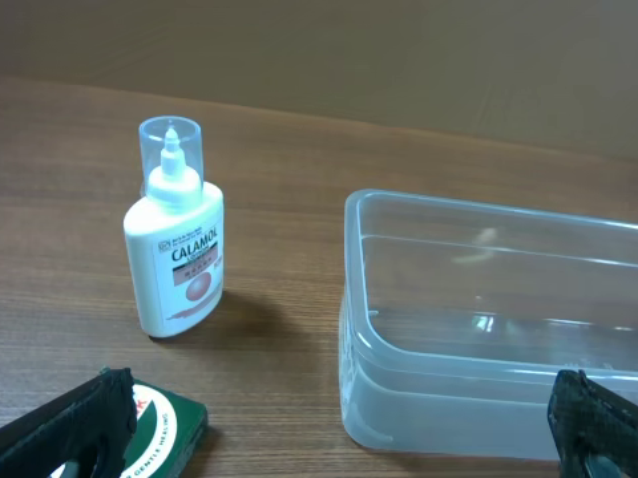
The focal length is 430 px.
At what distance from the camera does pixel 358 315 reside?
7.56 inches

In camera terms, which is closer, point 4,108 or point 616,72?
point 4,108

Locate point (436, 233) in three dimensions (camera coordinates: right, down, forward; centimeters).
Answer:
(7.6, -0.4, 27.2)

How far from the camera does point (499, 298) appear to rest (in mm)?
313

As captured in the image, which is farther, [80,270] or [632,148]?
[632,148]

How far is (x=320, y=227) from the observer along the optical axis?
39.9cm

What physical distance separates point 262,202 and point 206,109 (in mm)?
212

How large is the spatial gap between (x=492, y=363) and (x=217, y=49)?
50.1 cm

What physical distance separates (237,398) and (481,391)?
0.142 m

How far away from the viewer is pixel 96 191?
401 millimetres

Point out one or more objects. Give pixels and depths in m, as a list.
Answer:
- green box (165,432): 0.213 m
- white Calamol bottle (176,246): 0.241 m

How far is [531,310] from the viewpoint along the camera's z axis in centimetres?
32.4

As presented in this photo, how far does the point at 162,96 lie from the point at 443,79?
368mm

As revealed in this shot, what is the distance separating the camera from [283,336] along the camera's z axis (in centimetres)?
29.9

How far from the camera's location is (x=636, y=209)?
1.668 ft

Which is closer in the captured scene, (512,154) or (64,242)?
(64,242)

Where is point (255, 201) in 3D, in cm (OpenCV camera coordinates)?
(-6.0, -3.7, 42.1)

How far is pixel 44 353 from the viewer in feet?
0.883
